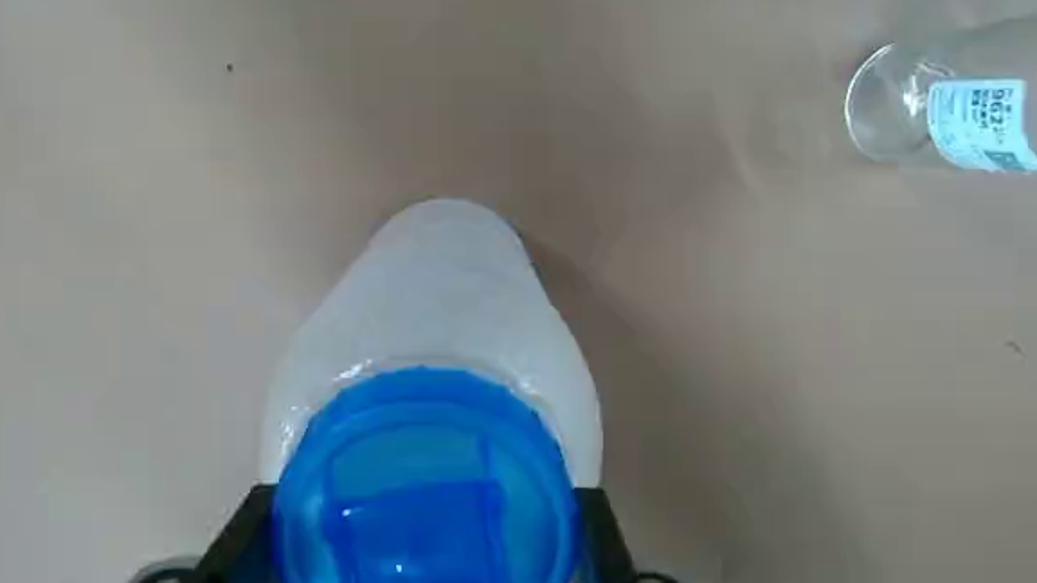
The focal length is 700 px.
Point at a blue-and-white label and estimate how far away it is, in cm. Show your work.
Location: (976, 116)
Edges: (984, 80), (984, 170)
Span in pixels = 170 − 80 = 90 px
Real span ≈ 3.5 cm
Depth = focal length × real span / span in pixels = 700 × 3.5 / 90 = 27.2 cm
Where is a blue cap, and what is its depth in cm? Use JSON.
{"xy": [423, 501], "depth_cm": 13.1}
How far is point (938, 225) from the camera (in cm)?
37.1
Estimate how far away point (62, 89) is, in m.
0.348
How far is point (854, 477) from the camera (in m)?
0.403
